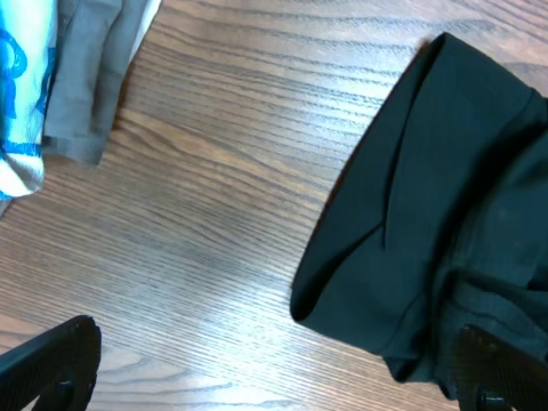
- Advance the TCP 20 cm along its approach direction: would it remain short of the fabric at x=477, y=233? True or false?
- False
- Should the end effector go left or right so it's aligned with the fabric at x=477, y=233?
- Right
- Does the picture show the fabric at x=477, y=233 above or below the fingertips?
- Above
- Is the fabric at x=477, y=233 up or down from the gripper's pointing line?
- Down
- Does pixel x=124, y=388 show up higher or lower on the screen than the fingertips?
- Lower
